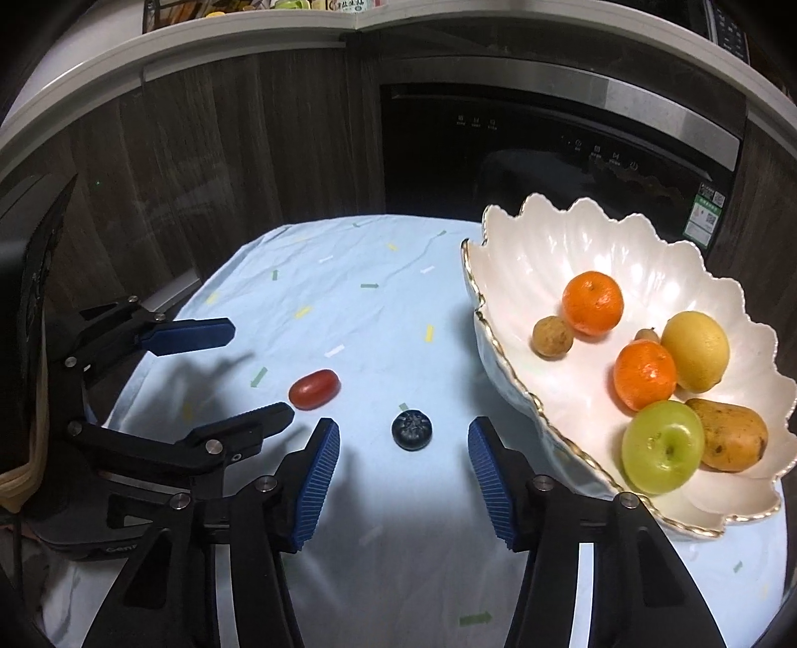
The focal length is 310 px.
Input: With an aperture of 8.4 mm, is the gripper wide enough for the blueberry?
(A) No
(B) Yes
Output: A
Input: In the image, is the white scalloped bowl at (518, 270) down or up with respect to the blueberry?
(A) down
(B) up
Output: B
